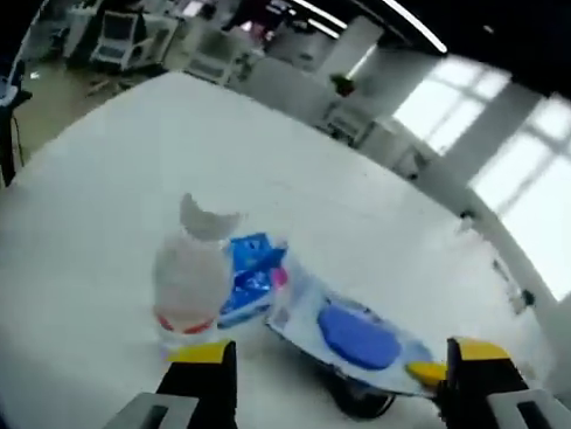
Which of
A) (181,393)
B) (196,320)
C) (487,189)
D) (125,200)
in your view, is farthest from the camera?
(487,189)

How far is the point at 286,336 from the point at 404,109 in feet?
14.816

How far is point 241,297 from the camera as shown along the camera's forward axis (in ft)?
0.899

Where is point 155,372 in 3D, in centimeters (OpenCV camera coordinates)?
(-13.0, 13.7, 17.3)

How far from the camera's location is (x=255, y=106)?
848 millimetres

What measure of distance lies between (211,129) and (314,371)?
55.0cm

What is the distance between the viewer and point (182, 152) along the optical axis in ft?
1.455

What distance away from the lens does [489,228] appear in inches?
74.42

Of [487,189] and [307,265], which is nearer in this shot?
[307,265]

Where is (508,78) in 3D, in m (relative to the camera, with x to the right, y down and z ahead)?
(2.753, -1.950, 1.894)

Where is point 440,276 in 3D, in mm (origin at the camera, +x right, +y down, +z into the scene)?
(427, 169, 576)

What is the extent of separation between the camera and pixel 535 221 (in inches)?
55.56

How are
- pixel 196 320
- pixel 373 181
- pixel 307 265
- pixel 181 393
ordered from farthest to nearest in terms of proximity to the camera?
pixel 373 181
pixel 307 265
pixel 196 320
pixel 181 393

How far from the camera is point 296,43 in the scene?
6.817ft

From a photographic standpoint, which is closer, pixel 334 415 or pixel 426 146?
pixel 334 415

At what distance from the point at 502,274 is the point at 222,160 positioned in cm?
155.4

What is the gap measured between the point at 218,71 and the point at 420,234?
6.996 feet

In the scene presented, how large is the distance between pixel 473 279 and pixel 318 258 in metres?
0.712

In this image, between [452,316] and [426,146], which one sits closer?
[452,316]

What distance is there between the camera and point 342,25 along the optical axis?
4.188 m

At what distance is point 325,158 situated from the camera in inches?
30.84

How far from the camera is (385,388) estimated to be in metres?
0.189

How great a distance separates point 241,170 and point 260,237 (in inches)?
7.54
